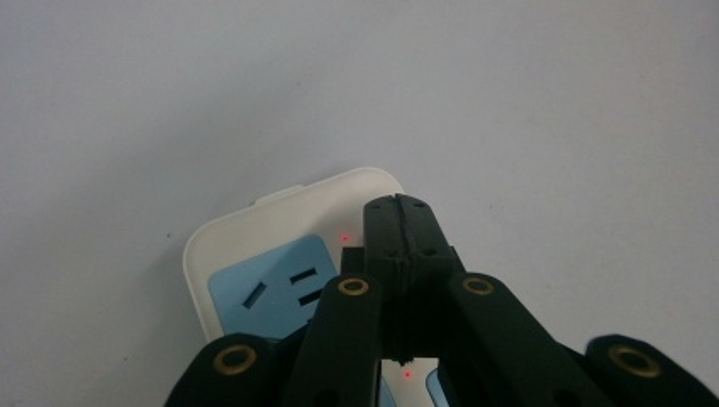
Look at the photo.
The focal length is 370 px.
### what depth is the blue socket panel located at (275, 285) at
Reply in plain English.
10.4 centimeters, roughly.

### Between the surface at (535, 82) and the surface at (409, 273), which is further from where the shot was taken? Reply in plain English.
The surface at (535, 82) is the farther one.

### Distance between the surface at (504, 144) and the blue socket panel located at (275, 285) please
Reply in plain English.
About 12.1 centimeters apart.

### Need to know how much deeper the surface at (504, 144) is than the surface at (382, 272). Reply in plain English.
By about 9.0 centimeters.

### Give the depth of the surface at (44, 48) relative to the camera. Reply in plain English.
I'd say 14.2 centimeters.

### For this photo, is the surface at (465, 382) or the surface at (365, 236) closer to the camera? Reply in plain English.
The surface at (465, 382), it seems.

### Report the point-to-point distance between the surface at (409, 273) and the surface at (44, 48). Reply in plain English.
My estimate is 16.6 centimeters.

